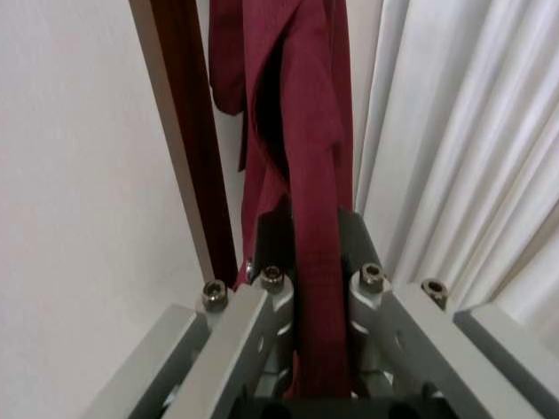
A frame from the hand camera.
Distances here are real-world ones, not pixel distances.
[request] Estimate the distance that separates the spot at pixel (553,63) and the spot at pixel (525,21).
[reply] 5.1 cm
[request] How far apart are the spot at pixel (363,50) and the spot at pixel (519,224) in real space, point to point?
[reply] 38.2 cm
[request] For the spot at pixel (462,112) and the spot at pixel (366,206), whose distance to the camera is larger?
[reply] the spot at pixel (366,206)
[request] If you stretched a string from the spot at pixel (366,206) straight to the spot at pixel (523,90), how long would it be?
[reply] 41.4 cm
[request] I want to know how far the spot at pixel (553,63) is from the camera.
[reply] 35.7 cm
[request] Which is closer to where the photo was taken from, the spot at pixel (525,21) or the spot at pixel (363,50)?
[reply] the spot at pixel (525,21)
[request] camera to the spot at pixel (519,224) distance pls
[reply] 45.1 cm
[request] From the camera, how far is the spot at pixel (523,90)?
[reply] 38.4 cm
